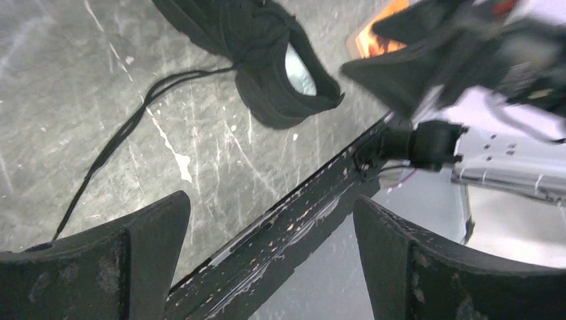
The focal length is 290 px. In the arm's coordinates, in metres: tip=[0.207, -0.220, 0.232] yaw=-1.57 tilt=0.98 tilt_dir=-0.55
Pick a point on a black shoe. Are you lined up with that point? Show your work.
Black shoe: at (246, 30)
Where the gripper would land if it went straight down: (156, 159)
Offset right in the picture ≈ 0.070 m
Offset up in the picture ≈ 0.136 m
Picture right, in the arm's axes = (cos(yaw), sin(yaw)) = (cos(-1.57), sin(-1.57)) = (0.001, -1.000)
Picture up, in the arm's axes = (-sin(yaw), cos(yaw)) = (1.000, 0.001)
Move = offset right × picture right + offset up × picture up = 0.070 × (0.001, -1.000) + 0.136 × (1.000, 0.001) = (0.136, -0.070) m
New position = tip + move = (0.207, -0.220) + (0.136, -0.070) = (0.343, -0.290) m
Length of the move = √(0.136² + (-0.070)²) = 0.153 m
Lined up (within 0.02 m)? 0.153 ≥ 0.02, so no
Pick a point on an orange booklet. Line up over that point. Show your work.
Orange booklet: at (368, 45)
Where the gripper would land if it went straight down: (156, 159)
Offset right in the picture ≈ 0.349 m
Offset up in the picture ≈ 0.187 m
Picture right, in the arm's axes = (cos(yaw), sin(yaw)) = (cos(-1.57), sin(-1.57)) = (0.001, -1.000)
Picture up, in the arm's axes = (-sin(yaw), cos(yaw)) = (1.000, 0.001)
Move = offset right × picture right + offset up × picture up = 0.349 × (0.001, -1.000) + 0.187 × (1.000, 0.001) = (0.187, -0.349) m
New position = tip + move = (0.207, -0.220) + (0.187, -0.349) = (0.394, -0.569) m
Length of the move = √(0.187² + (-0.349)²) = 0.396 m
Lined up before the move (within 0.02 m)? 0.396 ≥ 0.02, so no
